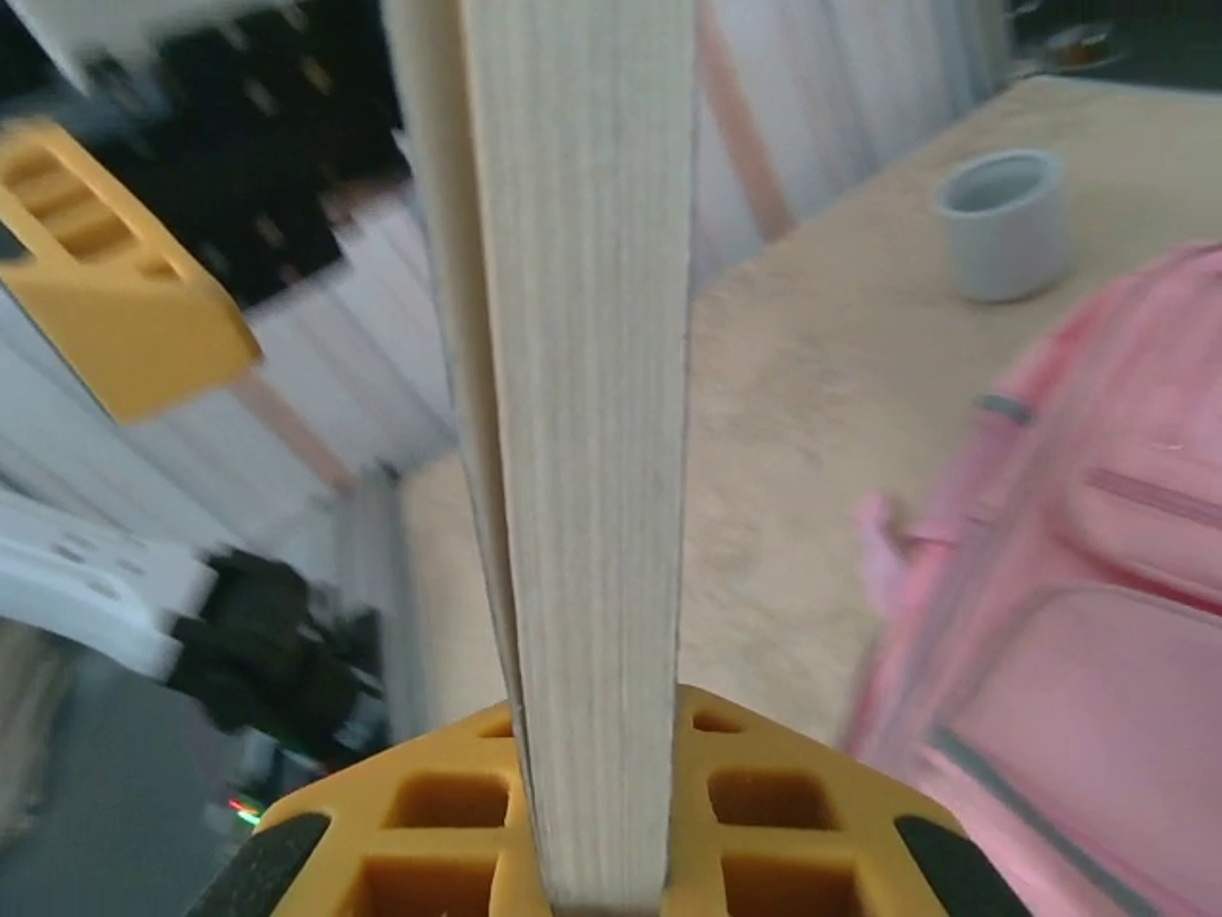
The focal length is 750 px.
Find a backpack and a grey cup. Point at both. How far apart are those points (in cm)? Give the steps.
Backpack: pixel (1070, 633), depth: about 28.1 cm
Grey cup: pixel (1003, 224), depth: about 45.7 cm
Gap across the image: about 22.1 cm
Depth gap = 45.7 - 28.1 = 17.6 cm
Total distance = sqrt(gap across the image^2 + depth gap^2) = sqrt(22.1^2 + 17.6^2) = 28.3 cm
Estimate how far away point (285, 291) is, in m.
0.201
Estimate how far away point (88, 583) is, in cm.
40.2
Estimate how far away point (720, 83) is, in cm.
68.0
